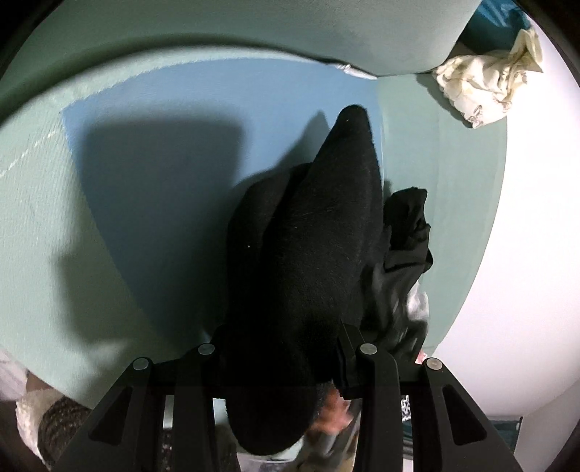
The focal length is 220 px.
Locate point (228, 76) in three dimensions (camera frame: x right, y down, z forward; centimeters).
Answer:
(-3.9, -11.1, 11.1)

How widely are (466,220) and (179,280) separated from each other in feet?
2.19

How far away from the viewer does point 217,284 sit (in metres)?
0.14

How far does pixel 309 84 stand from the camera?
18.5cm

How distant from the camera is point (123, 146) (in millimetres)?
73

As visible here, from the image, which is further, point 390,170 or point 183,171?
point 390,170

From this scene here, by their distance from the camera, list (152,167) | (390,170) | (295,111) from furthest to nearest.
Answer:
(390,170) → (295,111) → (152,167)

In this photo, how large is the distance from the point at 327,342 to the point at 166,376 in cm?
6.4

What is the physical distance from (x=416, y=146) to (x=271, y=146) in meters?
0.43

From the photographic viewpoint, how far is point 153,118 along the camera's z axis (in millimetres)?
82

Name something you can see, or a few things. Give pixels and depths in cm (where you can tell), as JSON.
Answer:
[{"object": "teal sofa seat", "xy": [452, 174], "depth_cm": 41.7}, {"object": "folded black garment", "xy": [319, 236]}, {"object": "cream cloth", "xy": [478, 86]}, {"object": "light blue sheet", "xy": [174, 120], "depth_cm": 9.2}, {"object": "teal cushion", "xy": [253, 25]}]

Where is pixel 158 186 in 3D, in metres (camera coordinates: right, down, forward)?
(-0.065, -0.030, 0.094)

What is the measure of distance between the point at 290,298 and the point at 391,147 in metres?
0.51

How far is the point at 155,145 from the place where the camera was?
0.09 m

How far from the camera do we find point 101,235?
7.3 cm

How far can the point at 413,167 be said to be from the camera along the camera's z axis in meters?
0.46

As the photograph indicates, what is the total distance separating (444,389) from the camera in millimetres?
49

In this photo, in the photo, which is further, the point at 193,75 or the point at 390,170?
the point at 390,170
